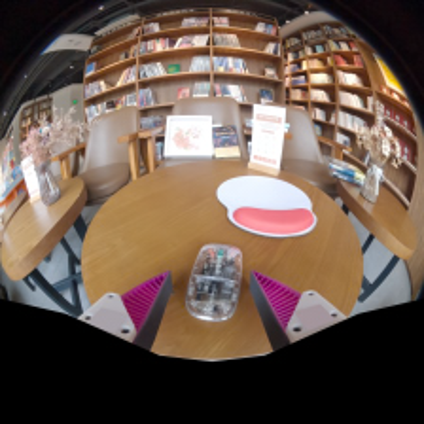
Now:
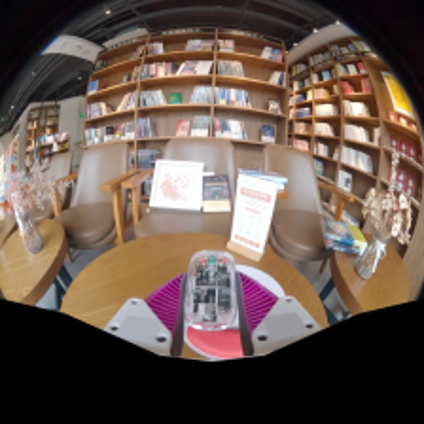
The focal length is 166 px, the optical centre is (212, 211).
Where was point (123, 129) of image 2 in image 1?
[125, 101]
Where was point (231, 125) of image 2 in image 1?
[231, 90]
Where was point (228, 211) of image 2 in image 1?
[238, 156]
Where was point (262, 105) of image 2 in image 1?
[258, 71]
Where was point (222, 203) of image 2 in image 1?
[232, 149]
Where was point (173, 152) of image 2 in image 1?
[181, 109]
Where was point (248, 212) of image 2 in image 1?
[264, 134]
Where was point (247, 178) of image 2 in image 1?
[261, 107]
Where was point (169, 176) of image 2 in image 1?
[180, 130]
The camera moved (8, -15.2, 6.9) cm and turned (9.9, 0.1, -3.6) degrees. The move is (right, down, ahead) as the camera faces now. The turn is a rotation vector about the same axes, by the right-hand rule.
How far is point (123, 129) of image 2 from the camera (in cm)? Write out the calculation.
Match in image 1: (125, 101)
Lens distortion: too large to triangulate
Depth by eye ≈ 169.1 cm
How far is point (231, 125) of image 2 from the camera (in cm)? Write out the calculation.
Match in image 1: (231, 90)
Lens distortion: too large to triangulate
Depth by eye ≈ 169.5 cm
